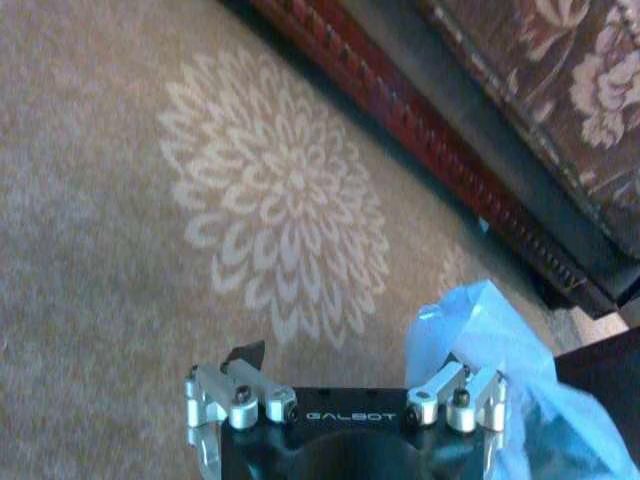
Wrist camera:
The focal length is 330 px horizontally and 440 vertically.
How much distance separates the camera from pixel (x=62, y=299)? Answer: ~30.1 centimetres
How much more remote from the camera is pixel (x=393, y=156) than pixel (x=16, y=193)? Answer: ~52.6 centimetres
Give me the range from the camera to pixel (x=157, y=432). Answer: ~31.1 centimetres
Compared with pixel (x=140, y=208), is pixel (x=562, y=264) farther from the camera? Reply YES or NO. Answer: YES
